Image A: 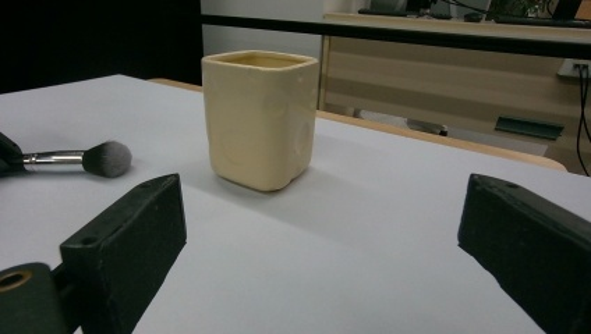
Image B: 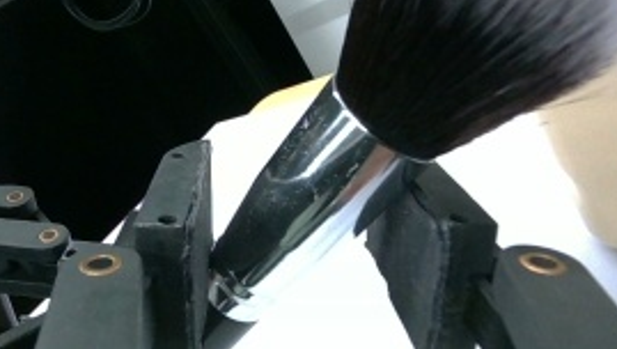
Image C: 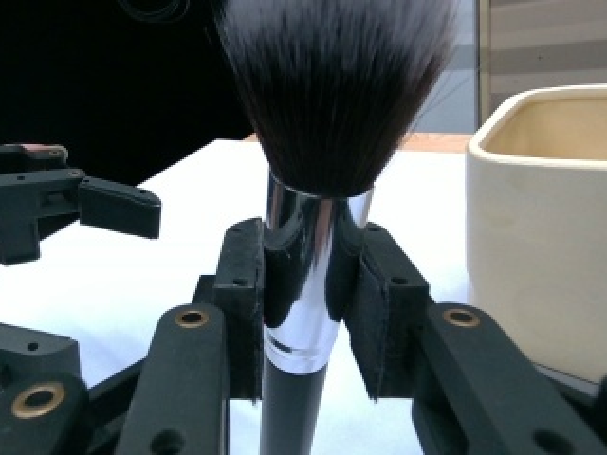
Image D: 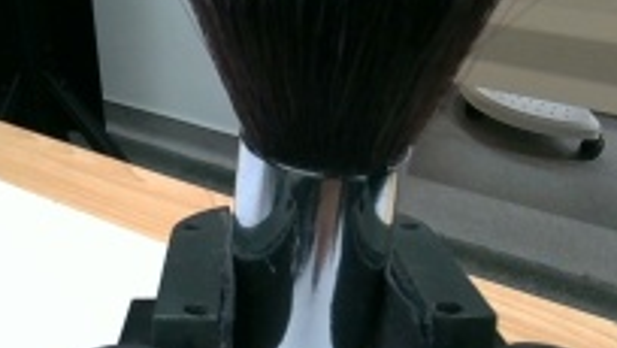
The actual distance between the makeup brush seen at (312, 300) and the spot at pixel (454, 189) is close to 157.3 cm.
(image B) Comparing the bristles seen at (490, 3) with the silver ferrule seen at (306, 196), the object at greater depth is the silver ferrule.
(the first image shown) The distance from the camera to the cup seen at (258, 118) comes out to 23.2 cm.
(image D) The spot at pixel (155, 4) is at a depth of 158.5 cm.
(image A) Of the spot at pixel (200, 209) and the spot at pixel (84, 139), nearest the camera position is the spot at pixel (200, 209).
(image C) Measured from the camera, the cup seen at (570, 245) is 15.8 cm away.
